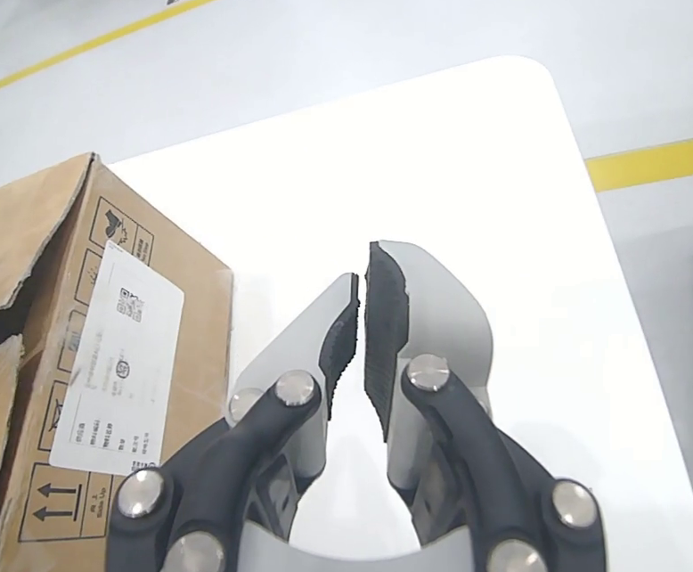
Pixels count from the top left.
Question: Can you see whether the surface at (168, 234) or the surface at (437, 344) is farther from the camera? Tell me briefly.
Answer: The surface at (168, 234) is deeper.

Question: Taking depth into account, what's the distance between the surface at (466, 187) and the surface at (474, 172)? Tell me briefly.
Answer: Just about 0.7 inches.

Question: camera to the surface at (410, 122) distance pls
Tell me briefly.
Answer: 16.3 inches or so.

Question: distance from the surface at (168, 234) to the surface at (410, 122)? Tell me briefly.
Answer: It comes to 9.7 inches.

